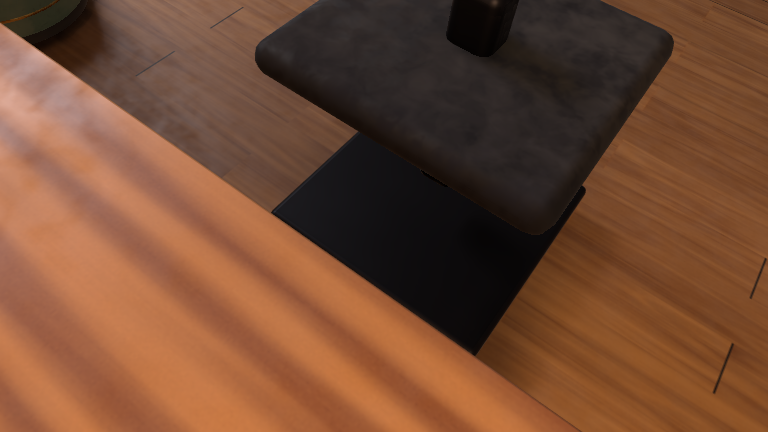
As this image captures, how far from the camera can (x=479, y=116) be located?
0.760m

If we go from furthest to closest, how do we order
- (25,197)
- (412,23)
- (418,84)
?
(412,23)
(418,84)
(25,197)

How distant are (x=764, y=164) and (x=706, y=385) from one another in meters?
0.678

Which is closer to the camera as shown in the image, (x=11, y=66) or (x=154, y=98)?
(x=11, y=66)

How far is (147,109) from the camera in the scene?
1.403 m

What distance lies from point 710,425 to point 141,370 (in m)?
1.121

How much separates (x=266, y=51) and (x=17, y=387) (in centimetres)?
62.8

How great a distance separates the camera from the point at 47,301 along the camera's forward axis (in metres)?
0.296

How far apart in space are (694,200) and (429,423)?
132.4cm

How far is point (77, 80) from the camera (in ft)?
1.267

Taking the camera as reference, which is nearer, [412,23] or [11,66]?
[11,66]

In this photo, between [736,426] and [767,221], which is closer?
[736,426]

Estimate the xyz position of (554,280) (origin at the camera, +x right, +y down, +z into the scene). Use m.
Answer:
(0.367, 0.139, 1.215)

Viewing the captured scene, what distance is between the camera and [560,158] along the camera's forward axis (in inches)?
28.69

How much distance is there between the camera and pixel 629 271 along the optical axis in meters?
1.242

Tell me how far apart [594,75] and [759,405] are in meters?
0.758

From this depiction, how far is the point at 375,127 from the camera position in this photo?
758 mm

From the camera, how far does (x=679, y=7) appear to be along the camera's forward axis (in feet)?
5.973

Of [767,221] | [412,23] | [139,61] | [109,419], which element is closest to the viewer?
[109,419]

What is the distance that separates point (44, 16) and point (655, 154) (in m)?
1.602

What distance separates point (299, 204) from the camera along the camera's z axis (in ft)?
3.830

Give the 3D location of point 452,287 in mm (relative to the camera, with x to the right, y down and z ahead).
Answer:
(132, 137, 1085)

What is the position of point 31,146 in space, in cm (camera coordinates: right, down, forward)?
(-21.9, -4.3, 35.2)
